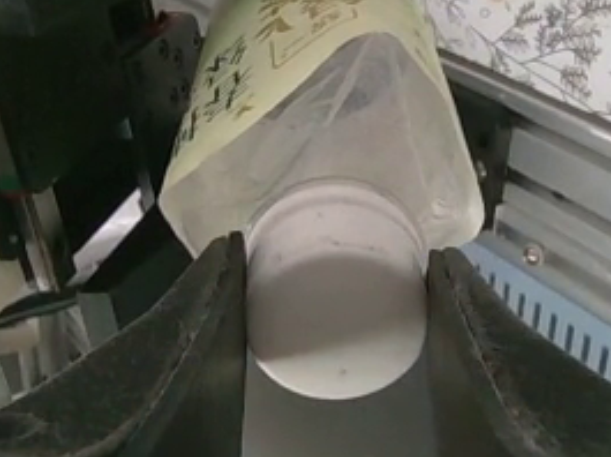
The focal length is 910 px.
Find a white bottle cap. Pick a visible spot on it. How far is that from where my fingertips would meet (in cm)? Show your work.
Where the fingertips would meet: pixel (342, 261), depth ≈ 14.9 cm
White bottle cap: pixel (335, 285), depth ≈ 13.6 cm
Ahead = object depth - fingertip depth = 13.6 - 14.9 = -1.3 cm
Right of the fingertips ≈ -0.1 cm
Down from the fingertips ≈ 0.2 cm
Straight-line distance = √(ahead² + right² + down²) = √((-1.3)² + (-0.1)² + 0.2²) = 1.3 cm
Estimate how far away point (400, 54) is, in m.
0.173
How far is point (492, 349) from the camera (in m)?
0.097
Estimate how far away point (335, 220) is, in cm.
14.0
